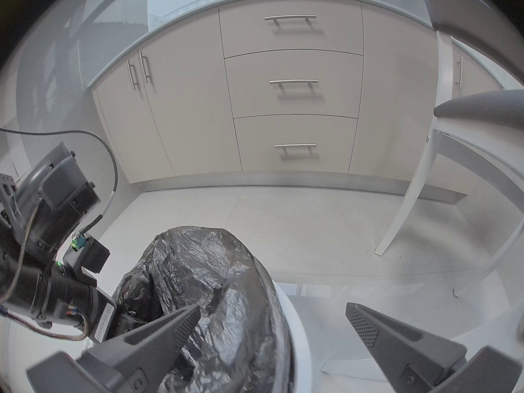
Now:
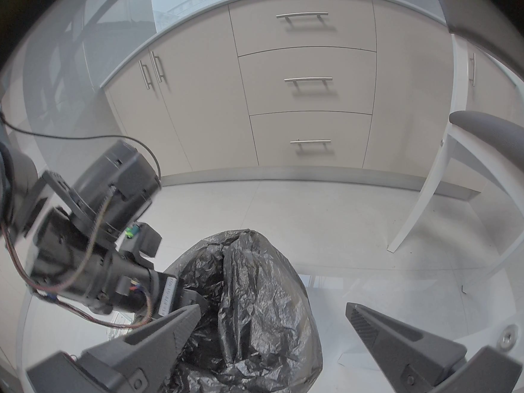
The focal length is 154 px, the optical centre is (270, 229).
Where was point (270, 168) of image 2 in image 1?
[254, 173]
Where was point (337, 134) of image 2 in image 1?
[322, 139]
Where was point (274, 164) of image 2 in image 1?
[258, 168]
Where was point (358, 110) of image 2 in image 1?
[343, 114]
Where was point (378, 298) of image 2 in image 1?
[368, 305]
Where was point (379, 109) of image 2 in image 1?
[364, 113]
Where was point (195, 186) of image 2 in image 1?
[177, 191]
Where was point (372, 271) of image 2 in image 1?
[360, 276]
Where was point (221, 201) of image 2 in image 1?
[203, 207]
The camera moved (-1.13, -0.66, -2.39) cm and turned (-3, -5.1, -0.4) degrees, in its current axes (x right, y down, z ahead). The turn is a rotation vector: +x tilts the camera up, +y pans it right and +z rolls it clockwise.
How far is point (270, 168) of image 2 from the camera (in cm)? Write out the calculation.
Same point in image 1: (254, 173)
Lens distortion: small
Without the rotation = (254, 173) rotated by (3, 5.1, 0.4) degrees = (268, 164)
Disparity in y = 164 - 168 = -4 px, too small to triangulate
Estimated depth ~ 72.9 cm
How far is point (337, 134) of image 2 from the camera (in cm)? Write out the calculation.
Same point in image 1: (322, 139)
Lens distortion: too large to triangulate
Estimated depth ~ 49.6 cm
